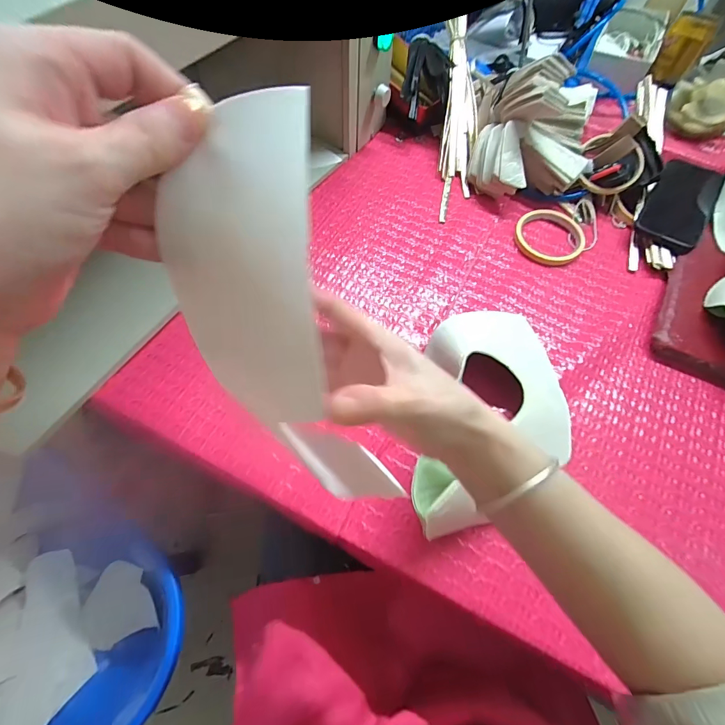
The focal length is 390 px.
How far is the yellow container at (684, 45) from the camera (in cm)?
59.1
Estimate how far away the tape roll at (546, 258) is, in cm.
52.1
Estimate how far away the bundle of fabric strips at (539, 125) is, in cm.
52.7
